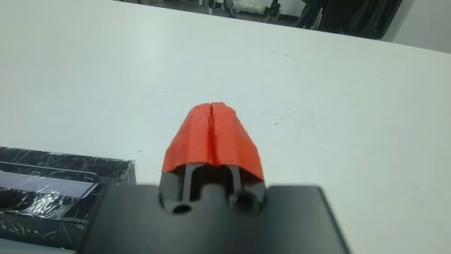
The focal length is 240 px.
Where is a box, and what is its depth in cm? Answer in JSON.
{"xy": [29, 196], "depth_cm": 13.6}
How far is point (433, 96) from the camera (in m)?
0.358
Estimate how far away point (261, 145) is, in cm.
23.2
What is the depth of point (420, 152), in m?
0.250
